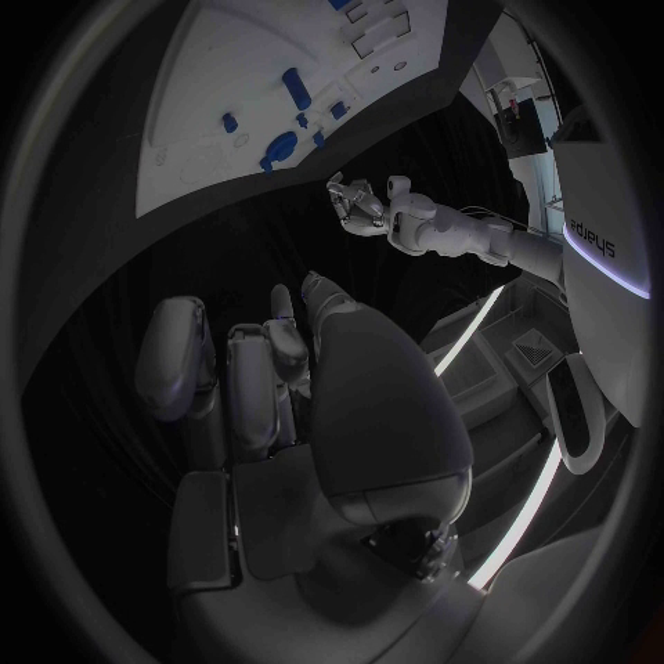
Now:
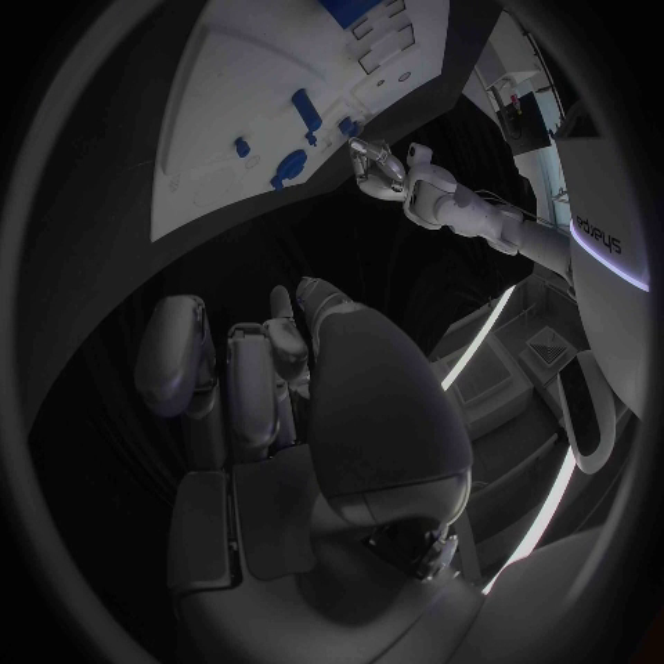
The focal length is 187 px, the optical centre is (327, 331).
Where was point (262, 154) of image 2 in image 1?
[251, 133]
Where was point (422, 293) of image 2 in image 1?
[410, 287]
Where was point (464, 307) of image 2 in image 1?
[451, 304]
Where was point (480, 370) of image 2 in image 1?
[466, 366]
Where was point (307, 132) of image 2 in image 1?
[299, 113]
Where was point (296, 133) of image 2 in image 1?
[287, 114]
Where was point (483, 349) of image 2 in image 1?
[469, 347]
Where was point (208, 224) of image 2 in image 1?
[194, 203]
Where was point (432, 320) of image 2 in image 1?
[419, 314]
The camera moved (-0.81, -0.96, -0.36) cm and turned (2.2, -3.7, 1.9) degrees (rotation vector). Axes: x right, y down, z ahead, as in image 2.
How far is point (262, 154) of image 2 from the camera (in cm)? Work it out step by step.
Match in image 1: (251, 133)
Lens distortion: too large to triangulate
Estimated depth ~ 21.2 cm
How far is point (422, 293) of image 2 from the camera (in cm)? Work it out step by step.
Match in image 1: (410, 287)
Lens distortion: too large to triangulate
Estimated depth ~ 110.7 cm
